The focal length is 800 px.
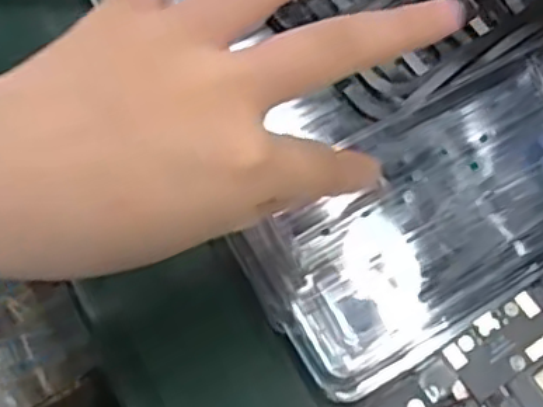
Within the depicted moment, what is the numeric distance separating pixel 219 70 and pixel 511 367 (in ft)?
0.437

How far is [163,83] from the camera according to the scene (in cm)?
21.7

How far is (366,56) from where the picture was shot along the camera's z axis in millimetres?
233

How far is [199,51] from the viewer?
0.224m

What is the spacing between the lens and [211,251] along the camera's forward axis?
13.66 inches

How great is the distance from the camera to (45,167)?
217 millimetres

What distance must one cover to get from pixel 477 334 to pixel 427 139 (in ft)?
0.239

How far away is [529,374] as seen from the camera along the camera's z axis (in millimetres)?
256

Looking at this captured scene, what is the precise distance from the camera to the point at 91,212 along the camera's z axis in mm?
222

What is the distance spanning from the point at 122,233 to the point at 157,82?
0.043m

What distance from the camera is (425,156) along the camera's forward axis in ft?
0.946

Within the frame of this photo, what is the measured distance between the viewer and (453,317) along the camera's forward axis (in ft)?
0.900

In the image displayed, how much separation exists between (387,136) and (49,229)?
0.126 metres

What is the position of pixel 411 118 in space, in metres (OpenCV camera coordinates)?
(0.052, -0.031, 0.289)

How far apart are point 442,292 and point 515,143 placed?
0.201 ft

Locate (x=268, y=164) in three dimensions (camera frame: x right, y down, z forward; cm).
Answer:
(0.0, -1.1, 22.6)

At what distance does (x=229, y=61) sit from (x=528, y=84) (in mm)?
125

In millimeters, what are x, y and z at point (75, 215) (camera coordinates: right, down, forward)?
(-52, 3, 222)
